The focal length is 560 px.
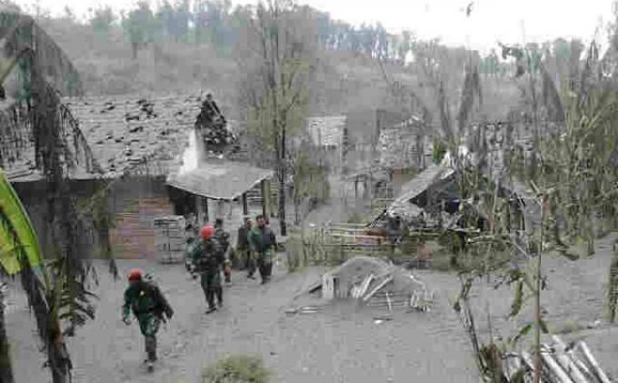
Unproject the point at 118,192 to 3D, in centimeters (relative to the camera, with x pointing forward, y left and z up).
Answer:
(1490, 506, -2)

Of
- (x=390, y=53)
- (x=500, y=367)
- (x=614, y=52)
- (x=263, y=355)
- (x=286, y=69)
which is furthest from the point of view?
(x=390, y=53)

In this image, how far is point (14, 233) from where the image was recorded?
3557 mm

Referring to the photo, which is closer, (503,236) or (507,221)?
(503,236)

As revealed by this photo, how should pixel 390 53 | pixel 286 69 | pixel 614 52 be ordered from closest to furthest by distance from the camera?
1. pixel 614 52
2. pixel 286 69
3. pixel 390 53

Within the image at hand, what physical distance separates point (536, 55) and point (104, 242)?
455 centimetres

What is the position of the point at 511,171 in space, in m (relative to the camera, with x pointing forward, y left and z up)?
(6.46, -2.33, 0.23)

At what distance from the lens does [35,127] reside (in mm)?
4699

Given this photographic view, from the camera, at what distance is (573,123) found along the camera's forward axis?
158 inches

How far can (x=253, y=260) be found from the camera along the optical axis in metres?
12.2

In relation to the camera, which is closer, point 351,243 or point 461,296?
point 461,296

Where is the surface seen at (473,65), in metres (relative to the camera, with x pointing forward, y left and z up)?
(7.07, -2.08, 1.58)

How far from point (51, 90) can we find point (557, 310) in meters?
8.28

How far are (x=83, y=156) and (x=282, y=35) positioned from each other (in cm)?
895

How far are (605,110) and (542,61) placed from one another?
2.87 feet

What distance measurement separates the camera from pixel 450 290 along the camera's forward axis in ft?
36.3

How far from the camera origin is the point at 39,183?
567 inches

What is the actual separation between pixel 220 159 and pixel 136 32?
179 feet

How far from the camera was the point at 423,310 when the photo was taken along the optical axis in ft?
31.2

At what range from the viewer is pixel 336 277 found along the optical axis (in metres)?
10.2

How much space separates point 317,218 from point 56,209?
2058 cm

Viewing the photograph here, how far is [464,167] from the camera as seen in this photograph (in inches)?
316

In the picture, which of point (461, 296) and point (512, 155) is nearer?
point (461, 296)
